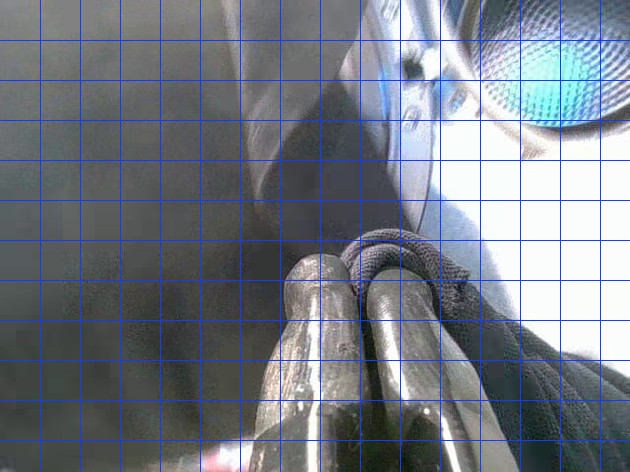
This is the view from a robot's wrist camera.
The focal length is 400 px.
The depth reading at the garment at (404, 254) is 92 mm.
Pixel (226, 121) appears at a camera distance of 180 mm.
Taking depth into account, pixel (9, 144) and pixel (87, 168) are 33 mm apart.
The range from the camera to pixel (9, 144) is 170 mm.
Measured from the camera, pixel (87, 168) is 174 mm away.
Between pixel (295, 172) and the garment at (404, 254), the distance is 89 mm.
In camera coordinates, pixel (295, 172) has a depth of 170 mm.
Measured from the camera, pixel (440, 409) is 53 mm away.
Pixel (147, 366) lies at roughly 197 mm from the camera.
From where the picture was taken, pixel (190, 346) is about 196 mm away.
